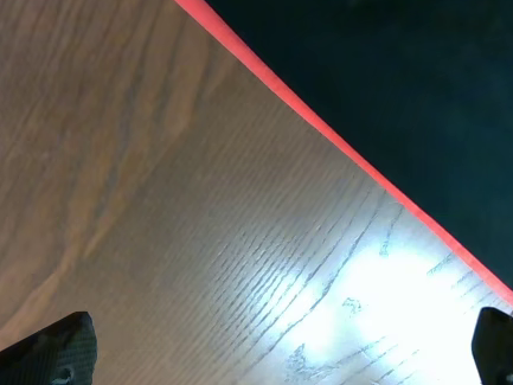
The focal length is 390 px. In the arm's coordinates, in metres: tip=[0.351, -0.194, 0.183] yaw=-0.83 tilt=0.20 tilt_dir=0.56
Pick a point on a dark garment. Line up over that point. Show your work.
Dark garment: at (488, 89)
Going straight down, the gripper lands at: (272, 188)
Gap right in the image ≈ 0.148 m
Gap up in the image ≈ 0.072 m
Image right, in the arm's axes = (cos(yaw), sin(yaw)) = (cos(-0.83), sin(-0.83)) = (0.675, -0.738)
Image up, in the arm's axes = (-sin(yaw), cos(yaw)) = (0.738, 0.675)
Move = gap right · image right + gap up · image up = 0.148 · (0.675, -0.738) + 0.072 · (0.738, 0.675) = (0.153, -0.061) m
Target = tip + move = (0.351, -0.194) + (0.153, -0.061) = (0.504, -0.255) m
Length of the move = √(0.153² + (-0.061)²) = 0.165 m
Lined up before the move (within 0.02 m)? 0.165 ≥ 0.02, so no
